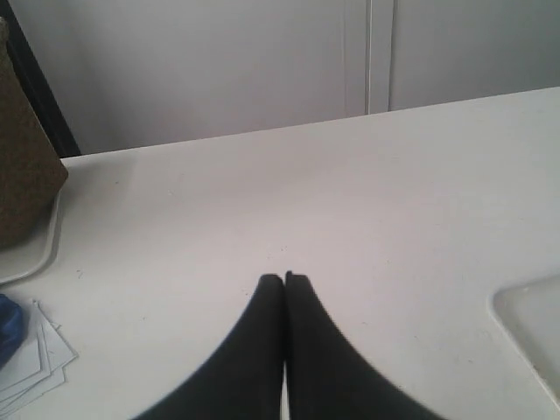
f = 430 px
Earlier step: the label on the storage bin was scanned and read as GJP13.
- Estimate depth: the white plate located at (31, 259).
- Roughly 54.2 centimeters from the viewpoint.
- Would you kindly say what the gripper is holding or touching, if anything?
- The gripper doesn't appear to be holding anything.
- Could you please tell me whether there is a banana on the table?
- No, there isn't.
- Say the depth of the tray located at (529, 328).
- About 39.8 centimeters from the camera.
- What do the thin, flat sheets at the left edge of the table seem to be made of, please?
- Paper, it seems
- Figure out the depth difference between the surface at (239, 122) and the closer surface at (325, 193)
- My estimate is 55.1 centimeters.
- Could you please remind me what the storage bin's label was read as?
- GJP13
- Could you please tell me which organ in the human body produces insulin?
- The pancreas
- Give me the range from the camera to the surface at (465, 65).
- It's roughly 107.4 centimeters from the lens.
